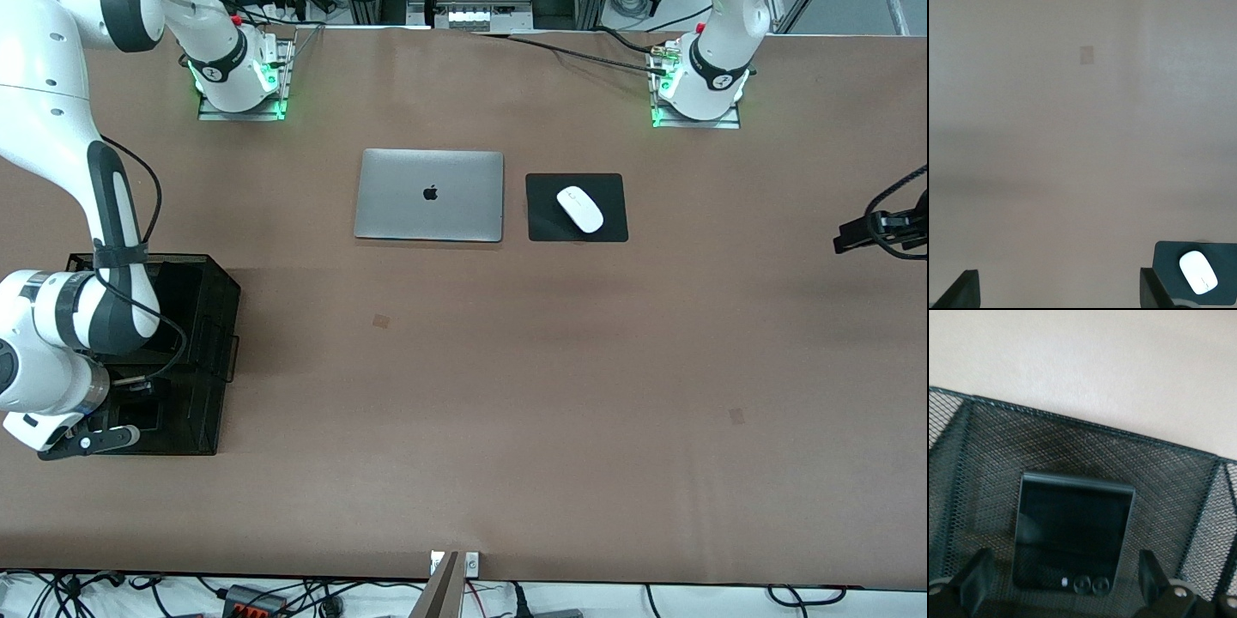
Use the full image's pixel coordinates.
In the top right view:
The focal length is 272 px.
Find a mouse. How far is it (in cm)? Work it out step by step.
Location: (1198, 272)
Edge pixels: (1186, 278), (1210, 265)
Size in pixels = √((1210 - 1186)² + (278 - 265)²) = 27 px
True size ≈ 5.8 cm
Distance = focal length × true size / size in pixels = 272 × 5.8 / 27 = 58.4 cm
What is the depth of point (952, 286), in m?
0.129
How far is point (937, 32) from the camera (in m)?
0.453
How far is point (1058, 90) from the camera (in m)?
0.485
